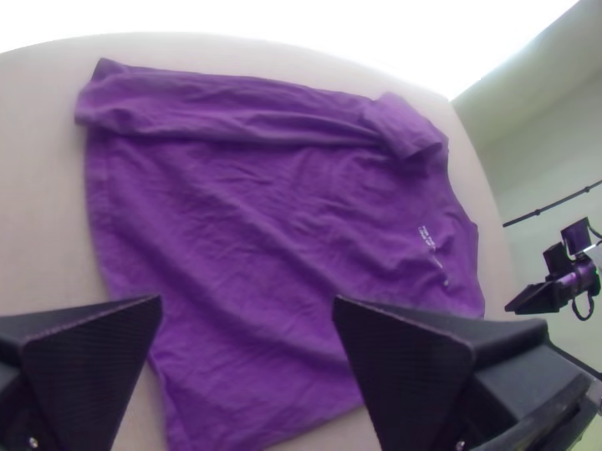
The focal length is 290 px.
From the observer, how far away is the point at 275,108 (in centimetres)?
36.0

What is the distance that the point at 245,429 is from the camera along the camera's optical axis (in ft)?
0.71

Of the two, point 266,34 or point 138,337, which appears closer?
point 138,337

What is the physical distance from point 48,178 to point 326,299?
32.6 centimetres

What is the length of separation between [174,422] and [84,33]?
52.1 centimetres

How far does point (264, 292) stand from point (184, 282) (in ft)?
0.26

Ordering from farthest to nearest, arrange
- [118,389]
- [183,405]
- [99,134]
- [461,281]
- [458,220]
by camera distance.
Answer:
[458,220], [461,281], [99,134], [183,405], [118,389]

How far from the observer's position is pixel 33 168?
19.7cm

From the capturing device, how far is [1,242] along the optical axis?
0.529ft

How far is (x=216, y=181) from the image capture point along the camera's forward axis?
0.960ft

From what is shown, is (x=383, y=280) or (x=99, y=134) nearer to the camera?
(x=99, y=134)

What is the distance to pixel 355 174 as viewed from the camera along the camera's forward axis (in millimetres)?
399

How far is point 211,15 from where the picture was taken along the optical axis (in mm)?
434

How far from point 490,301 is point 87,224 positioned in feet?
2.37

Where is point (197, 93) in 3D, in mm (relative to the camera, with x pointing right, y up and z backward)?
(-119, 163, -309)

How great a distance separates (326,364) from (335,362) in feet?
0.04

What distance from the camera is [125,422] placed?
177 mm

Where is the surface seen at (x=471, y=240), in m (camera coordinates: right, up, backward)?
(0.345, -0.027, -0.507)

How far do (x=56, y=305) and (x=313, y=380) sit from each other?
0.26 m

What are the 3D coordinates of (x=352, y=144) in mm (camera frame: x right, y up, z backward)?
(79, 118, -411)

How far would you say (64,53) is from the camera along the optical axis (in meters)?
0.24

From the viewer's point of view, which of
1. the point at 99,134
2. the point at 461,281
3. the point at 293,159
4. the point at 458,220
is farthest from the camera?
the point at 458,220

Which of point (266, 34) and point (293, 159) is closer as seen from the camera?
point (293, 159)
